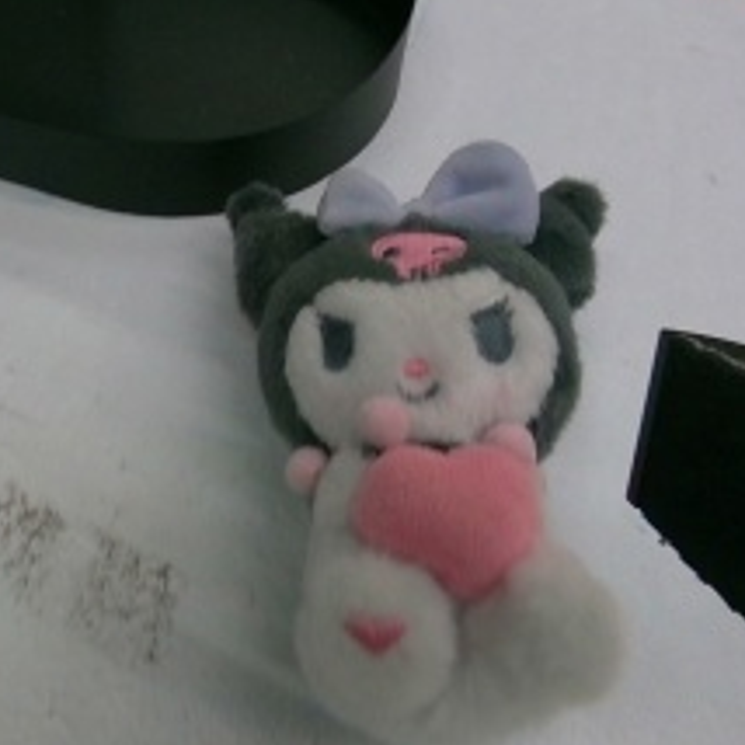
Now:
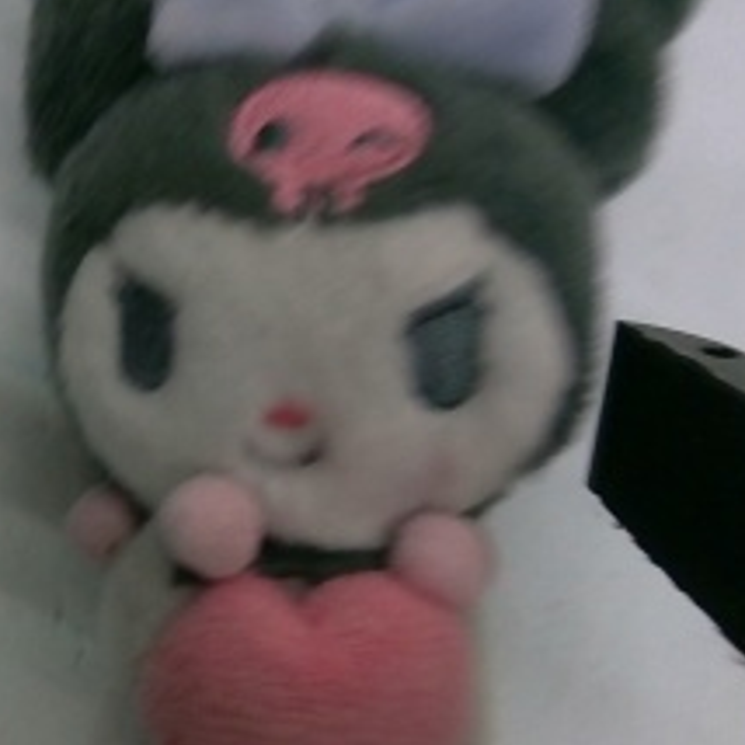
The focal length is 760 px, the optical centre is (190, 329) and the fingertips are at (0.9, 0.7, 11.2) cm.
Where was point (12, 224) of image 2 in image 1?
[210, 359]
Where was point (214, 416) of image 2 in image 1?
[379, 369]
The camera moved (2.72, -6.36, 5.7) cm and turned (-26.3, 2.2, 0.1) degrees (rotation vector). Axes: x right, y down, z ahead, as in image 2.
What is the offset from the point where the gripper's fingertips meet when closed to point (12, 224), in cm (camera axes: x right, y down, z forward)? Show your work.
In image 1: (210, 359)
Lens distortion: small
Without the rotation = (210, 359) rotated by (26.3, -2.2, -0.1) degrees = (181, -10)
Disparity in y = -10 − 224 = -234 px
Pixels from centre = -10 − 329 = -339 px
Depth = (focal length × move down − pixels from centre × move ahead) / disparity = (760 × (-6.36) − (-339) × 5.7) / (-234) = (-4833.6 − (-1932.3)) / (-234) = -2901.3 / (-234) = 12.4 cm
Right of the camera = (x − centre x) × depth / focal length = (12 − 190) × 12.4 / 760 = -2.9 cm
Down from the camera = (y − centre y) × depth / focal length = (224 − 329) × 12.4 / 760 = -1.7 cm
From the fingertips = (right, down, depth) − fingertips = (-2.9, -1.7, 12.4) − (0.9, 0.7, 11.2) = (-3.8, -2.4, 1.2) cm
Between the fingers? no
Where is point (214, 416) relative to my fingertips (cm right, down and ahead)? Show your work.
In image 1: (379, 369)
Lens distortion: small
Without the rotation = (379, 369) rotated by (26.3, -2.2, -0.1) degrees = (363, 3)
Disparity in y = 3 − 416 = -413 px
Pixels from centre = 3 − 329 = -326 px
Depth = (focal length × move down − pixels from centre × move ahead) / disparity = (760 × (-6.36) − (-326) × 5.7) / (-413) = (-4833.6 − (-1858.2)) / (-413) = -2975.4 / (-413) = 7.2 cm
Right of the camera = (x − centre x) × depth / focal length = (214 − 190) × 7.2 / 760 = 0.2 cm
Down from the camera = (y − centre y) × depth / focal length = (416 − 329) × 7.2 / 760 = 0.8 cm
From the fingertips = (right, down, depth) − fingertips = (0.2, 0.8, 7.2) − (0.9, 0.7, 11.2) = (-0.7, 0.1, -4.0) cm
Between the fingers? maybe
